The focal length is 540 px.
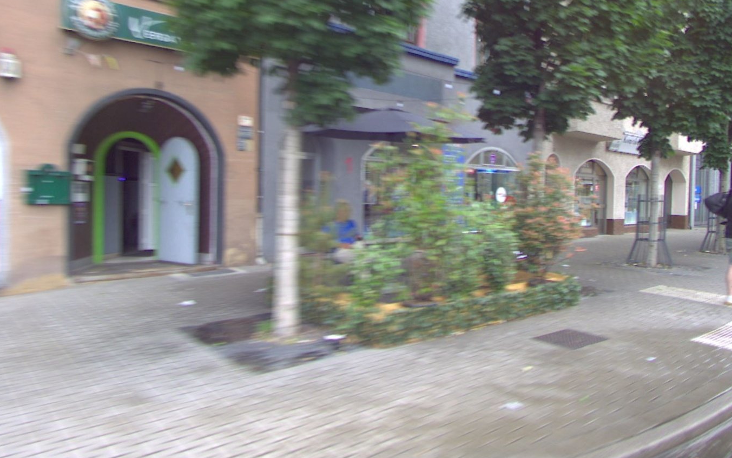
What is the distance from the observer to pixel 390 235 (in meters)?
5.54

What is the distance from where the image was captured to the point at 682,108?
10.4 m

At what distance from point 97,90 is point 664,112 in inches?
409

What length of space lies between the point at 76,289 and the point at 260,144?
378 centimetres

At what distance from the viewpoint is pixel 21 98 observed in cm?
716

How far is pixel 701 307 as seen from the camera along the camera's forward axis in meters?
7.22

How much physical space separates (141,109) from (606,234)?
49.8 feet

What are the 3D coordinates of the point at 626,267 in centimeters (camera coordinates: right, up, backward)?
(507, -72, -1051)

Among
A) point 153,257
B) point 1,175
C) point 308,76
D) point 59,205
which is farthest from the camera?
point 153,257

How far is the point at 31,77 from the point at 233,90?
9.85 ft

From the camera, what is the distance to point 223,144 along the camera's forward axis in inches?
357

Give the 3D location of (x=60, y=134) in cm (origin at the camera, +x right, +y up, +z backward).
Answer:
(-429, 128, -748)

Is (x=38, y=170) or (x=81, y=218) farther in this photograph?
(x=81, y=218)

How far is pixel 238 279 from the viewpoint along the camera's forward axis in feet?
26.4

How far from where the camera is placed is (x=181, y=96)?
8.55 metres

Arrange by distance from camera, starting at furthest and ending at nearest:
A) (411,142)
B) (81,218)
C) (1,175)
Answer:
1. (81,218)
2. (1,175)
3. (411,142)

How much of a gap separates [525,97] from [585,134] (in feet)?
32.1

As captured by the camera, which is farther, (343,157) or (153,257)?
(343,157)

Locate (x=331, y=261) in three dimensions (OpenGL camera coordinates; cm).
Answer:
(-42, -37, -644)

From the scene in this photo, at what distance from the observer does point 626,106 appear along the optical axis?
1072 centimetres

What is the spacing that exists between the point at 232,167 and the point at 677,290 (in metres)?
7.34

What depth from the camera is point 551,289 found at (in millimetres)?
6729

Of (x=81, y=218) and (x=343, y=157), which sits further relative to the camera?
(x=343, y=157)
